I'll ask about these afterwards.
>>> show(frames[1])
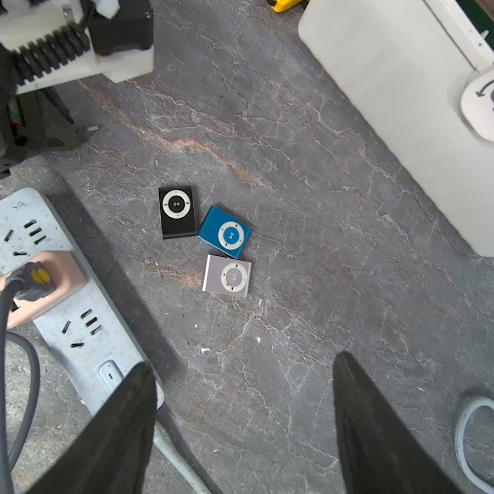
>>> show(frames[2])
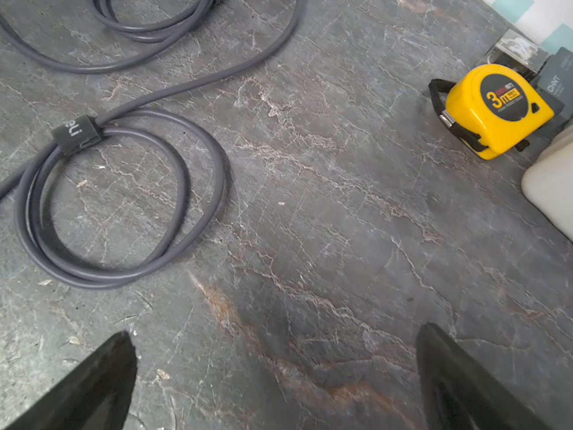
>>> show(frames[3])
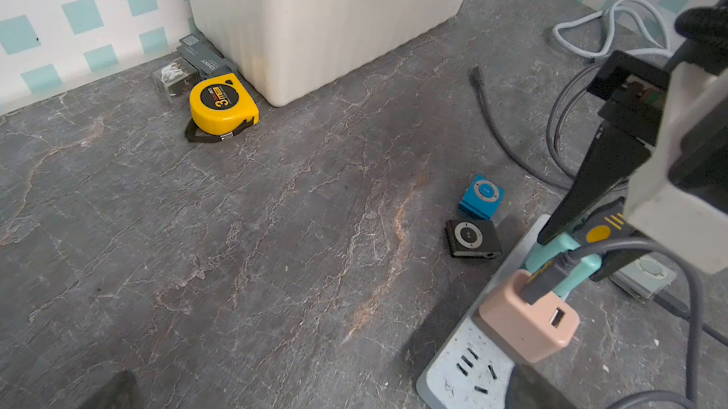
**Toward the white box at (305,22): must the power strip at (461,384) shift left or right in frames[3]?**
left

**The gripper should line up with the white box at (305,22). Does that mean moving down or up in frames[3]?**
up

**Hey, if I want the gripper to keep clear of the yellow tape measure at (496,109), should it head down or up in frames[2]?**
down

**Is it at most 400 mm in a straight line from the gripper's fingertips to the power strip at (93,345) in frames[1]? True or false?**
True

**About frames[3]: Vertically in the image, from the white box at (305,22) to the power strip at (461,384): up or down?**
down

